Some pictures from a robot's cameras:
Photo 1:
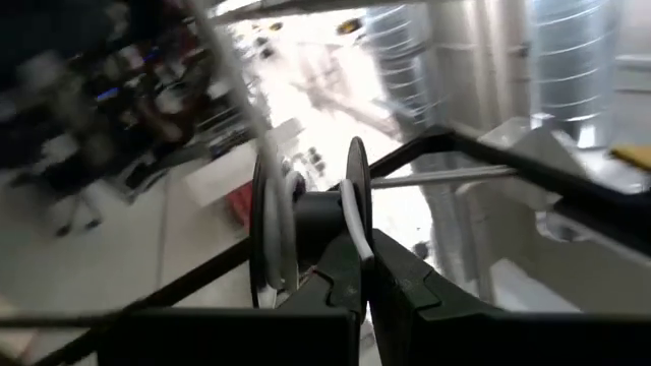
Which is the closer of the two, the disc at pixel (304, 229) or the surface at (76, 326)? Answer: disc at pixel (304, 229)
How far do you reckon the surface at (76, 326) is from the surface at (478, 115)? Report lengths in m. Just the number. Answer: 2.565
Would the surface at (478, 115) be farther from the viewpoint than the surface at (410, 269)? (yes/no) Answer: yes
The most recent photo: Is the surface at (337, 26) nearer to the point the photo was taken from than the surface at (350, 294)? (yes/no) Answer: no
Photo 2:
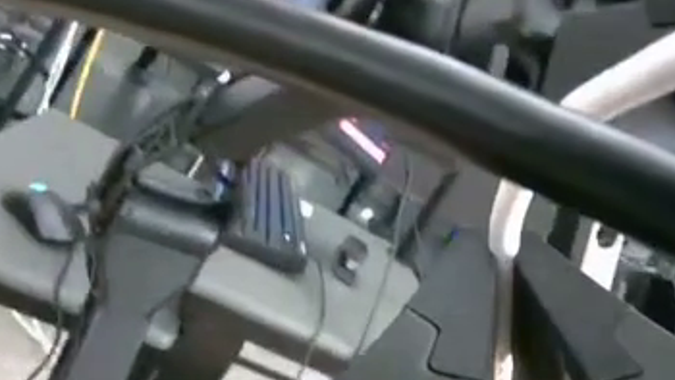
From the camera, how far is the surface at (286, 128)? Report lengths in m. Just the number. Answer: 0.381
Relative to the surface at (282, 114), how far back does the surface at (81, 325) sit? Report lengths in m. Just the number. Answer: 0.093
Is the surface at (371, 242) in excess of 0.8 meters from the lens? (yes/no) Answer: yes
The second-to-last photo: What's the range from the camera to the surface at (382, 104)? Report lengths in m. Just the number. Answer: 2.891
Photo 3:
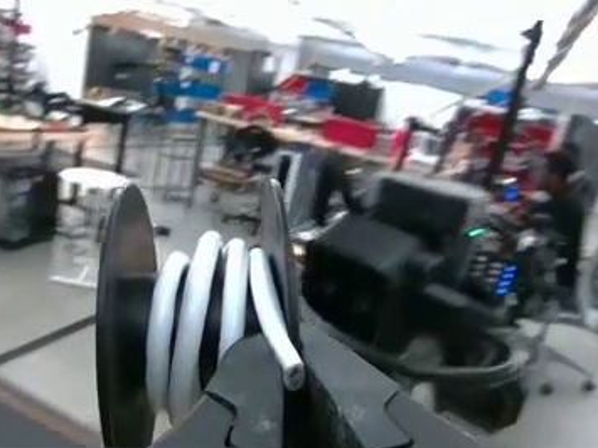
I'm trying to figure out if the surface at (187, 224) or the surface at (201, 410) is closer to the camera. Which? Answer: surface at (201, 410)
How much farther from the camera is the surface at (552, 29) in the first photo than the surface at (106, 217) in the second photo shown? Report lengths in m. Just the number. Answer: 0.763
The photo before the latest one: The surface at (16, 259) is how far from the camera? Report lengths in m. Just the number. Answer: 0.787
